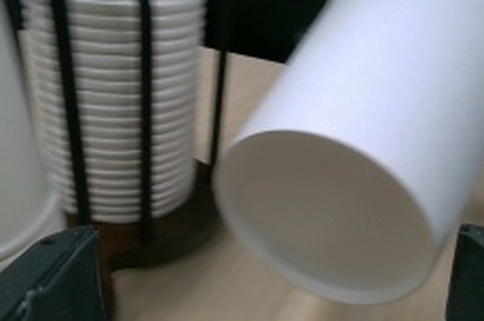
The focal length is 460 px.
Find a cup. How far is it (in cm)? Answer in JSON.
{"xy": [349, 165], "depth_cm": 9.1}
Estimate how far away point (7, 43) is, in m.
0.129
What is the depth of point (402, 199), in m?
0.091
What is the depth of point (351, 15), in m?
0.111
